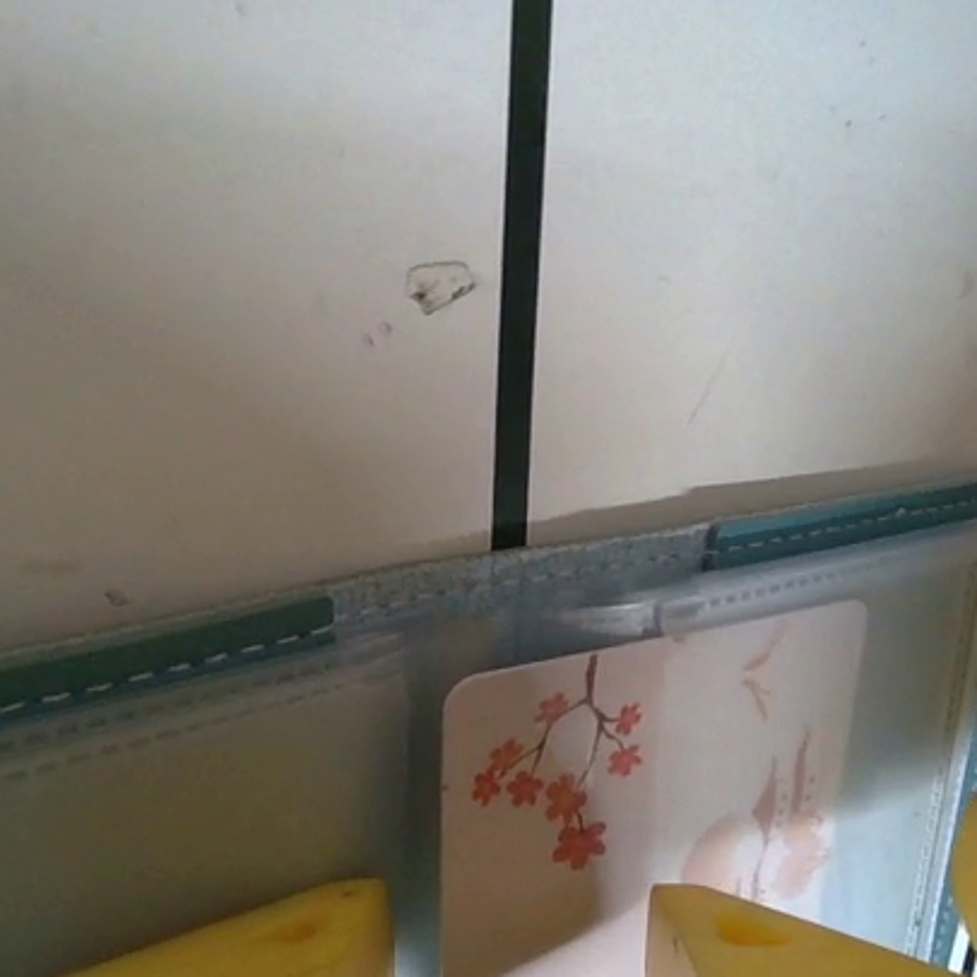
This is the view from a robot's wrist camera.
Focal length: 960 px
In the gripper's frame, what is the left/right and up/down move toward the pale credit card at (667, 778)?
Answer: Right: 1.7 centimetres; up: 0.3 centimetres.
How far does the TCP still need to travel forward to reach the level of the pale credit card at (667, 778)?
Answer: 2.0 centimetres.
